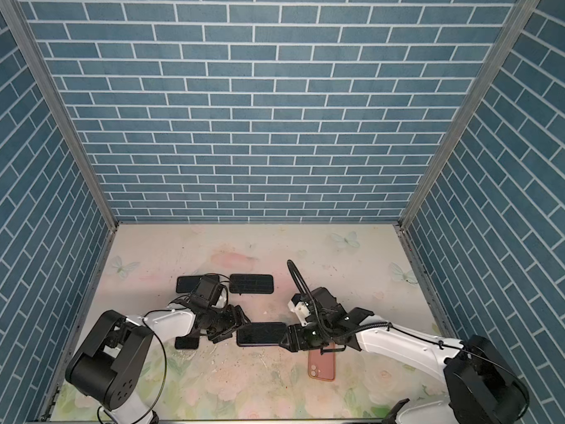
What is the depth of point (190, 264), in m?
1.11
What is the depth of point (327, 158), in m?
1.05
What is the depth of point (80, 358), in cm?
47.4
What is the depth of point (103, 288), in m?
1.04
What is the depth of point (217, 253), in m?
1.14
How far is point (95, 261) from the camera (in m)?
1.16
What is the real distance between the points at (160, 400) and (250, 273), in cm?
48.2
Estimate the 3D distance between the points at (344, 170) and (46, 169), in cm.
94.1
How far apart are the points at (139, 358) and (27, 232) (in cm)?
55.0
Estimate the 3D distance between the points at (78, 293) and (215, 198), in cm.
58.2
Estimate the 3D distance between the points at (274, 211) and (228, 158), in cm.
30.2
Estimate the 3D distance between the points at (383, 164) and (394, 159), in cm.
3.9
